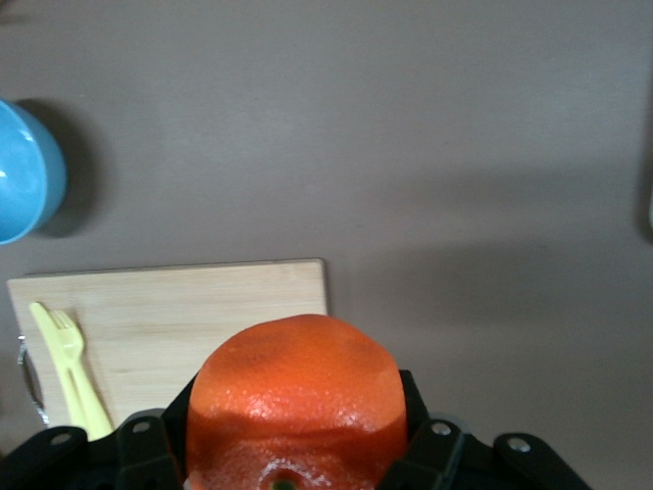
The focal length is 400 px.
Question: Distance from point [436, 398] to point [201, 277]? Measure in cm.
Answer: 26.5 centimeters

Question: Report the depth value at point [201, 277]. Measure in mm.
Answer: 384 millimeters

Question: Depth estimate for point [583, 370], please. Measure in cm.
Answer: 37.9 centimeters

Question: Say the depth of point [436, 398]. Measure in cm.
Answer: 40.1 centimeters

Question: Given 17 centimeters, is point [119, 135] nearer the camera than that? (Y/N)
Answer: N

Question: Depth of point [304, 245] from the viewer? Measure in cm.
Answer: 37.9 centimeters

